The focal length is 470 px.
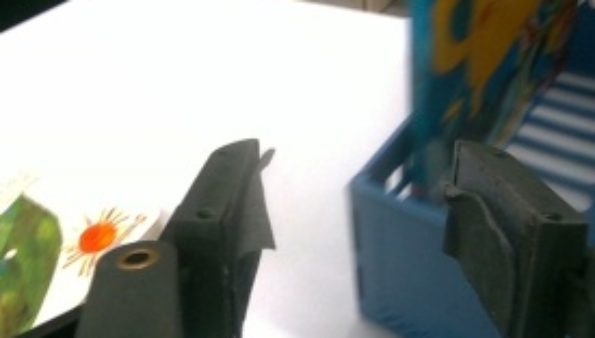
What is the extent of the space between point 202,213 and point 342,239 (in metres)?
0.193

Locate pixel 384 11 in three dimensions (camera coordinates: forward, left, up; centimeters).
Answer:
(185.2, -34.9, 63.3)

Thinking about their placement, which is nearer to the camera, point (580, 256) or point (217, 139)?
point (580, 256)

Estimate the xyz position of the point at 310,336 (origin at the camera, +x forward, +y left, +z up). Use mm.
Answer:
(224, -6, -78)

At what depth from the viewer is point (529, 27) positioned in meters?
0.235

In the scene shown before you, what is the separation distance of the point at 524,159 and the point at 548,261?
0.774ft

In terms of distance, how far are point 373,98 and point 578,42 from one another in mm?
154

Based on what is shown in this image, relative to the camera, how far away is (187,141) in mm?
341

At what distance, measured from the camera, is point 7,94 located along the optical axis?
1.383 ft

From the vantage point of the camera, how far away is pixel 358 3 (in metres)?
1.812

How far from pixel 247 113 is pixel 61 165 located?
13.8cm

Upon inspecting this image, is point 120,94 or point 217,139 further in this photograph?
point 120,94

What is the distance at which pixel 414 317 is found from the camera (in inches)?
7.70

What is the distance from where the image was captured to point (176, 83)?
40.1 cm

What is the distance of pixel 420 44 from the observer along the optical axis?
0.156 metres

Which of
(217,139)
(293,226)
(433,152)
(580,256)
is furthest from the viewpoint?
(217,139)

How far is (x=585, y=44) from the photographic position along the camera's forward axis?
12.88 inches
